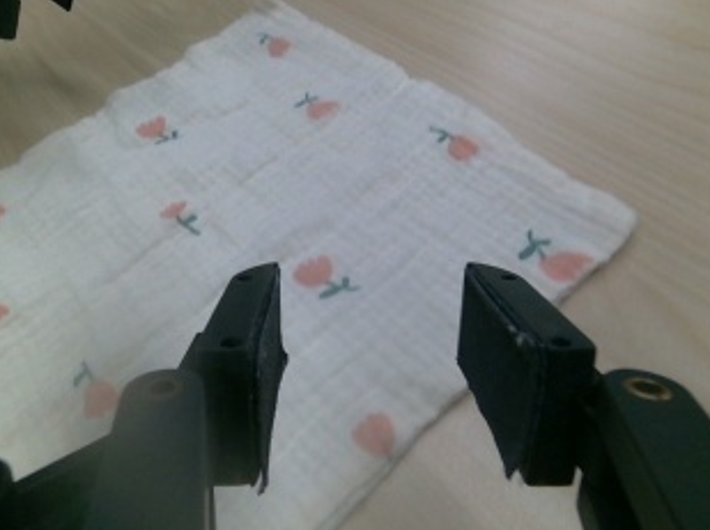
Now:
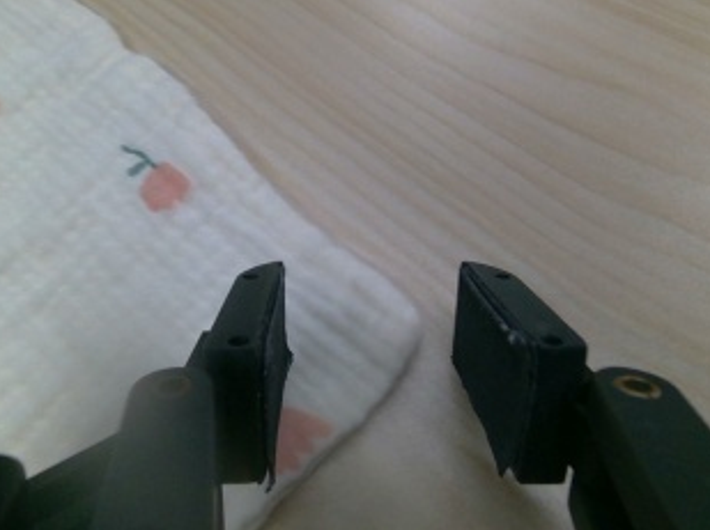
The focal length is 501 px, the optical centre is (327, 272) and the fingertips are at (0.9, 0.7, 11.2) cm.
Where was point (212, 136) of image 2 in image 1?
[487, 122]
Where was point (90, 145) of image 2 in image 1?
[407, 127]
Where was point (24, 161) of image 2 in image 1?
[362, 136]
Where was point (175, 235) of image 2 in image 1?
[473, 173]
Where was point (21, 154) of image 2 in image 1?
[360, 132]
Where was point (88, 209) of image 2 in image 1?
[415, 159]
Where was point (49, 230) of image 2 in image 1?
[391, 170]
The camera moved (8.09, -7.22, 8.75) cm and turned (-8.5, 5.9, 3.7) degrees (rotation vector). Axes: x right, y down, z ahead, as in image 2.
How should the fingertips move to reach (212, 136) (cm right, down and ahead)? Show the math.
Match in image 1: (487, 122)
Lens distortion: small
Without the rotation = (487, 122) rotated by (8.5, -5.9, -3.7) degrees = (427, 33)
Disparity in x = 427 − 212 = 215 px
Pixels from centre = 427 − 327 = 100 px
Depth = (focal length × move right − pixels from centre × move ahead) / disparity = (501 × 8.09 − 100 × 8.75) / 215 = (4053.09 − 875) / 215 = 3178.09 / 215 = 14.8 cm
Right of the camera = (x − centre x) × depth / focal length = (212 − 327) × 14.8 / 501 = -3.4 cm
Down from the camera = (y − centre y) × depth / focal length = (136 − 272) × 14.8 / 501 = -4.0 cm
Offset = (right, down, depth) − fingertips = (-3.4, -4.0, 14.8) − (0.9, 0.7, 11.2) = (-4.3, -4.7, 3.6) cm
If I closed now, would that point be between the fingertips? no
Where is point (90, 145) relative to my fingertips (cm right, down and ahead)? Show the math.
Match in image 1: (407, 127)
Lens distortion: small
Without the rotation = (407, 127) rotated by (8.5, -5.9, -3.7) degrees = (345, 41)
Disparity in x = 345 − 90 = 255 px
Pixels from centre = 345 − 327 = 18 px
Depth = (focal length × move right − pixels from centre × move ahead) / disparity = (501 × 8.09 − 18 × 8.75) / 255 = (4053.09 − 157.5) / 255 = 3895.59 / 255 = 15.3 cm
Right of the camera = (x − centre x) × depth / focal length = (90 − 327) × 15.3 / 501 = -7.2 cm
Down from the camera = (y − centre y) × depth / focal length = (145 − 272) × 15.3 / 501 = -3.9 cm
Offset = (right, down, depth) − fingertips = (-7.2, -3.9, 15.3) − (0.9, 0.7, 11.2) = (-8.1, -4.6, 4.1) cm
If I closed now, would that point be between the fingertips? no
